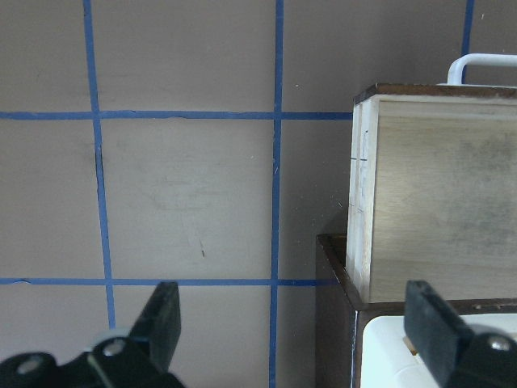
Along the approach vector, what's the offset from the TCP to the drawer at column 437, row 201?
24.4 cm

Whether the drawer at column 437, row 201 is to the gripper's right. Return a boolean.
True

